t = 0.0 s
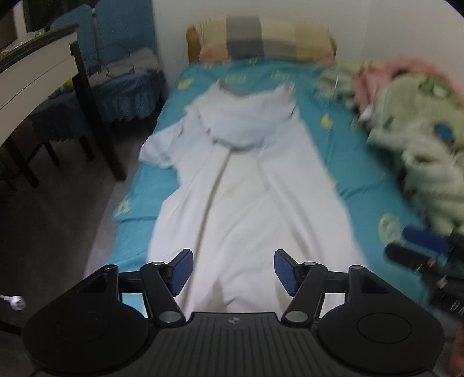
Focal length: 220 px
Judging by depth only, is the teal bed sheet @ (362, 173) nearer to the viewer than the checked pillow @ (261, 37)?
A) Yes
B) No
A
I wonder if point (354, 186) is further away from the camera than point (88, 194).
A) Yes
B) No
B
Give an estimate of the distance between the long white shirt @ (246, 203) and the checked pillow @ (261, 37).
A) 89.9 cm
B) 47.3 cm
A
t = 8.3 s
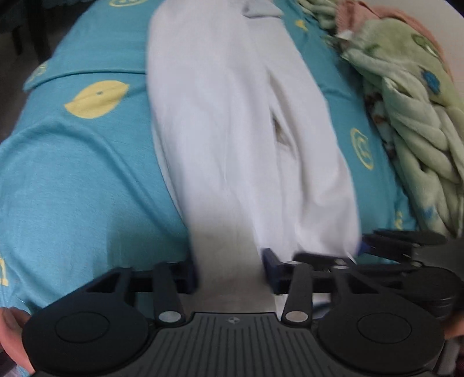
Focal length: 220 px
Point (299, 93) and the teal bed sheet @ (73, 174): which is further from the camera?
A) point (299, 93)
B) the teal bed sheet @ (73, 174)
A
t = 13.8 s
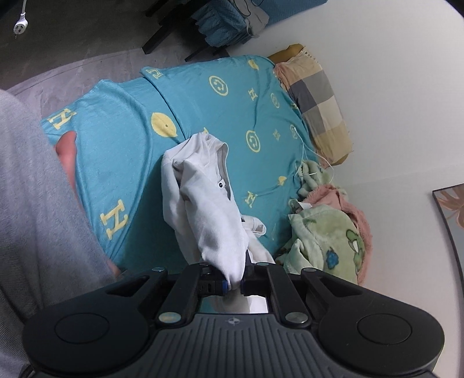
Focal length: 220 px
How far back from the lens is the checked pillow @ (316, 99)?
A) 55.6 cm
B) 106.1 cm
B
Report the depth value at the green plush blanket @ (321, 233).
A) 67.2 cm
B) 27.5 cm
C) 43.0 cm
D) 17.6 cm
A
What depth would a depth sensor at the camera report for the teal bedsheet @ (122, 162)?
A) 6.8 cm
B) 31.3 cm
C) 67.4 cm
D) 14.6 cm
B
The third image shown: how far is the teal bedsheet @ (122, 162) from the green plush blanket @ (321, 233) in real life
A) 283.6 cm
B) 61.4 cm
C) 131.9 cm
B
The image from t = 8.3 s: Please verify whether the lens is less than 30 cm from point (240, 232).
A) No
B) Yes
B
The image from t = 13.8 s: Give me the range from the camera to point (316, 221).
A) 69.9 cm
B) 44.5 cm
A
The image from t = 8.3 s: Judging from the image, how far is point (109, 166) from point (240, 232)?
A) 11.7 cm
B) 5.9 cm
A
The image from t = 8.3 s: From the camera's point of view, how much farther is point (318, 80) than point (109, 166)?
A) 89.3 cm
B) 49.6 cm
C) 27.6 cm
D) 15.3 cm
D
